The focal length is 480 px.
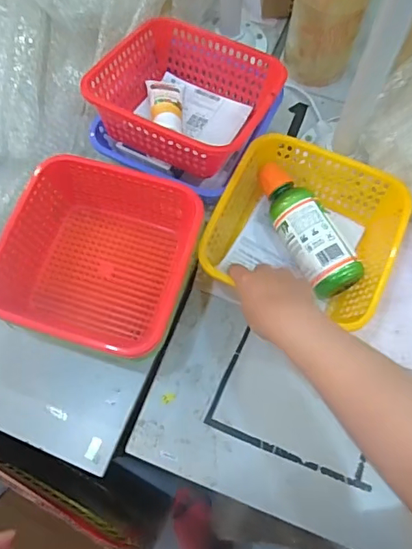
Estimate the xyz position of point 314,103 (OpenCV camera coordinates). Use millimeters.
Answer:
(173, -273, 768)

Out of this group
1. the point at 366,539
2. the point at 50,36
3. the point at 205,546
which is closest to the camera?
the point at 366,539

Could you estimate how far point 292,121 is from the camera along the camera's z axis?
0.760 m

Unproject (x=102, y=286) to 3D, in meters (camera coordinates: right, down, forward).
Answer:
(-0.140, 0.016, 0.645)

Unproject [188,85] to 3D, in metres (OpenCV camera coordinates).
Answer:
(-0.027, -0.293, 0.741)

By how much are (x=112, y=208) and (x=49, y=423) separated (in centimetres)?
29.7

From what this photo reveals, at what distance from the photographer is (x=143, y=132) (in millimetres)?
611

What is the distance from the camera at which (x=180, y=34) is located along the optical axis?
0.709m

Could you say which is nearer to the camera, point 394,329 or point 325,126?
point 394,329

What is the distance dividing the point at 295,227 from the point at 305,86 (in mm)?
295

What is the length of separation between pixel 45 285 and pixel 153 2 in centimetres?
44.1

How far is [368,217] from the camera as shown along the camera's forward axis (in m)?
0.694

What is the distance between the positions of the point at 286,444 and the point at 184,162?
1.235 ft

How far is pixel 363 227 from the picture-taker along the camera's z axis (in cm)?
68.5

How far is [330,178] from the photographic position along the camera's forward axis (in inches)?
26.37

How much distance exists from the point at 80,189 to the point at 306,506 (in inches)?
19.11

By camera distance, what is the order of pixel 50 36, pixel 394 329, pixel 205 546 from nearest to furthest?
pixel 394 329 → pixel 50 36 → pixel 205 546

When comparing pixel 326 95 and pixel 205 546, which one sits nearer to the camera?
pixel 326 95

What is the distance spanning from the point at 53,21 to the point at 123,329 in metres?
0.476

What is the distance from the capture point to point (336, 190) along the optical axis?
67.8 centimetres

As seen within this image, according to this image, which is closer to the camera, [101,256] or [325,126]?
[101,256]

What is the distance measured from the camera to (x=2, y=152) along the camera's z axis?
67.3cm

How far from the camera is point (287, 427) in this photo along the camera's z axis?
60.2 cm
